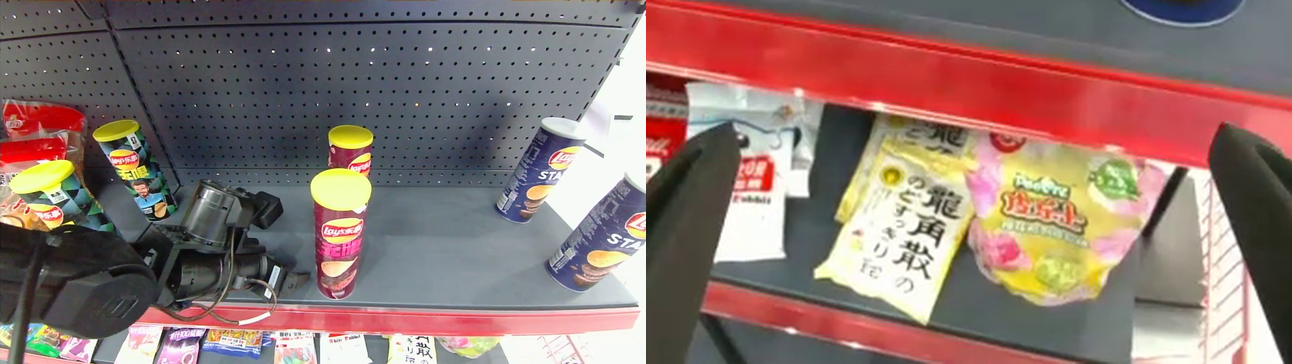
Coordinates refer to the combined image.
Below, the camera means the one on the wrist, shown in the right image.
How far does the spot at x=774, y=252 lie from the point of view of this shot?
The camera sees the spot at x=774, y=252 at a depth of 25.9 inches.

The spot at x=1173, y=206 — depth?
The distance between the lens and the spot at x=1173, y=206 is 49.8 inches.

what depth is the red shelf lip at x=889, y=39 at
The depth of the red shelf lip at x=889, y=39 is 11.2 inches.

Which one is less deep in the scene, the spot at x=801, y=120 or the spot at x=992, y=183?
Comparing the spot at x=801, y=120 and the spot at x=992, y=183, the smaller distance from the camera belongs to the spot at x=992, y=183.

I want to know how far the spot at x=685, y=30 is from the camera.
The distance from the camera to the spot at x=685, y=30 is 11.7 inches.

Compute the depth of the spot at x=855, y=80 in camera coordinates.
From the viewpoint of this photo, the spot at x=855, y=80 is 11.7 inches away.

